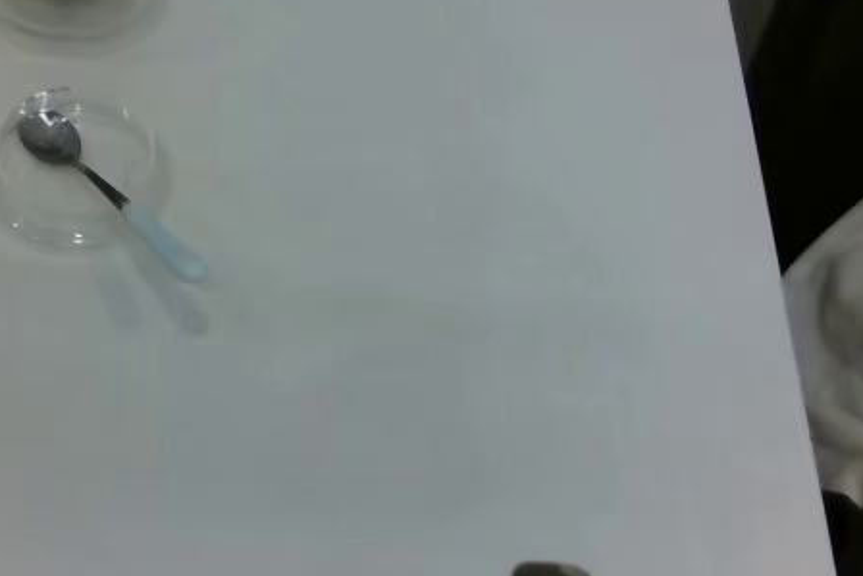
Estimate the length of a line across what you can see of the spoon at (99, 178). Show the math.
Actual size ≈ 11.7 cm
Endpoints: (26, 117), (206, 268)
Size in the image = √((206 − 26)² + (268 − 117)²) = 235 px
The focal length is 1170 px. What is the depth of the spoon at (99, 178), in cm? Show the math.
Depth = focal length × actual size / size in the image = 1170 × 11.7 / 235 = 58.3 cm
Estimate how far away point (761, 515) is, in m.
0.51
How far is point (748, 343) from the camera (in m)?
0.55
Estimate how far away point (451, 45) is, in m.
0.63
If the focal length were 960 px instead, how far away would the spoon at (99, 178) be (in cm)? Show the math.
Depth = focal length × actual size / size in the image = 960 × 11.7 / 235 = 47.8 cm
